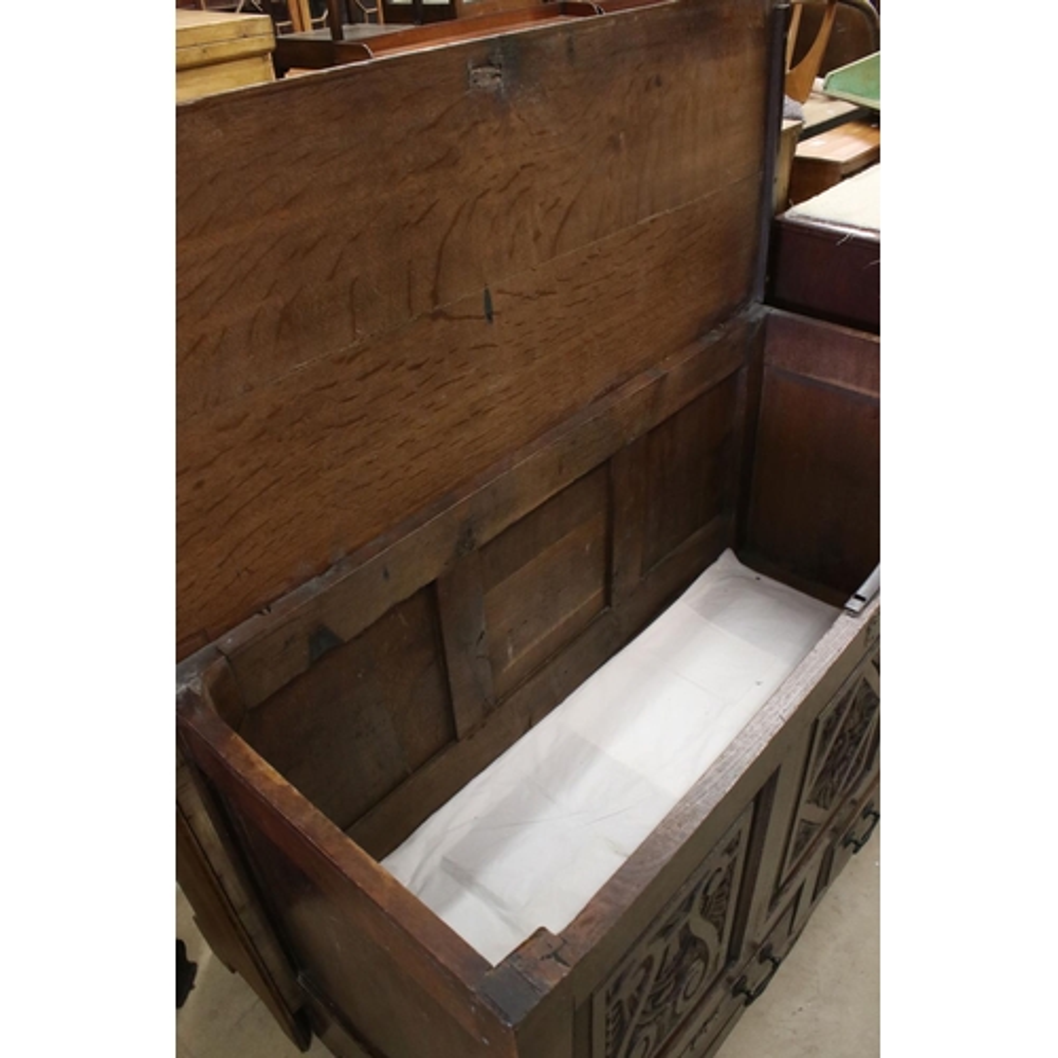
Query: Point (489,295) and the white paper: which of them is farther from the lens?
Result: the white paper
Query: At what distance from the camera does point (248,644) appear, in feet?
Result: roughly 4.9 ft
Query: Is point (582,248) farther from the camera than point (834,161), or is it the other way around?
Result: point (834,161)
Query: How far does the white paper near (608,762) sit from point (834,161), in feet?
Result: roughly 3.6 ft
